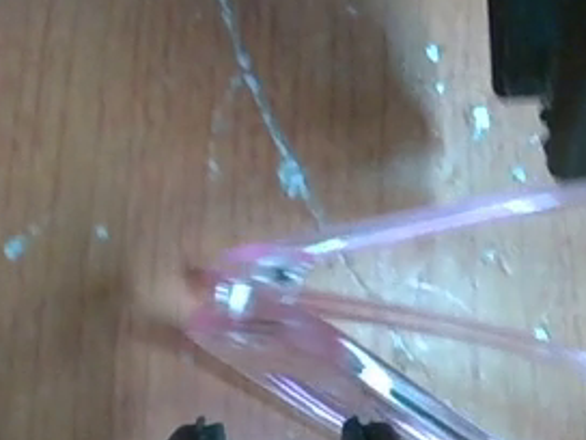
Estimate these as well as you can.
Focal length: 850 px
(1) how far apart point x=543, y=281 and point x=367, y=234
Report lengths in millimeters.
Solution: 36 mm
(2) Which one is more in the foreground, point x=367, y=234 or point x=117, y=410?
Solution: point x=117, y=410
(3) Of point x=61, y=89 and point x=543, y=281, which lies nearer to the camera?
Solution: point x=61, y=89
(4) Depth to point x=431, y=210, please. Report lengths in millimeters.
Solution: 148 mm
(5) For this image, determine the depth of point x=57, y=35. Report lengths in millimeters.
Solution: 127 mm
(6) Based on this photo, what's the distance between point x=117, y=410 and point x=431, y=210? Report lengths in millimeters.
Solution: 63 mm
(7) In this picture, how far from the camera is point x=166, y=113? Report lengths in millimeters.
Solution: 132 mm
